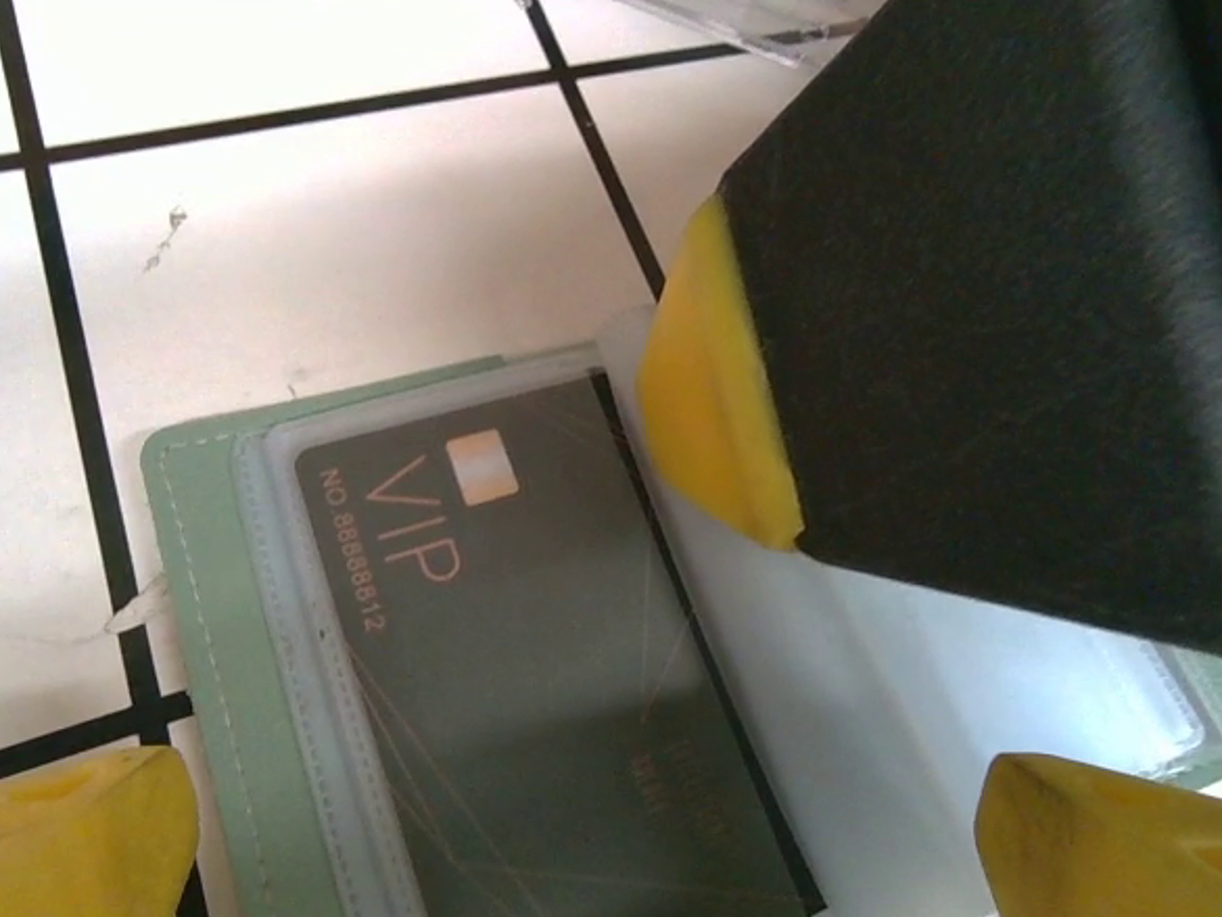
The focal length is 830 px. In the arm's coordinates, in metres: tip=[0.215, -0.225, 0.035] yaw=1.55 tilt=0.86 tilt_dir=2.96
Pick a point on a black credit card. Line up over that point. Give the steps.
Black credit card: at (600, 840)
Where the gripper would land: (558, 797)
Gap right in the image ~ 0.006 m
Gap up in the image ~ -0.006 m
Image right, in the arm's axes = (cos(yaw), sin(yaw)) = (cos(1.55), sin(1.55)) = (0.021, 1.000)
Image up, in the arm's axes = (-sin(yaw), cos(yaw)) = (-1.000, 0.021)
Move = gap right * image right + gap up * image up = 0.006 * (0.021, 1.000) + (-0.006) * (-1.000, 0.021) = (0.006, 0.006) m
Goal = tip + move = (0.215, -0.225) + (0.006, 0.006) = (0.221, -0.219) m
Distance to move = sqrt(0.006**2 + 0.006**2) = 0.008 m
Lined up already (within 0.02 m)? 0.008 < 0.02, so yes
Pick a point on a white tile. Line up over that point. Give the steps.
White tile: at (149, 57)
Where the gripper would land: (558, 797)
Gap right in the image ~ -0.079 m
Gap up in the image ~ 0.129 m
Image right, in the arm's axes = (cos(yaw), sin(yaw)) = (cos(1.55), sin(1.55)) = (0.021, 1.000)
Image up, in the arm's axes = (-sin(yaw), cos(yaw)) = (-1.000, 0.021)
Move = gap right * image right + gap up * image up = -0.079 * (0.021, 1.000) + 0.129 * (-1.000, 0.021) = (-0.131, -0.076) m
Goal = tip + move = (0.215, -0.225) + (-0.131, -0.076) = (0.084, -0.301) m
Distance to move = sqrt((-0.131)**2 + (-0.076)**2) = 0.151 m
Lined up already (within 0.02 m)? 0.151 >= 0.02, so no
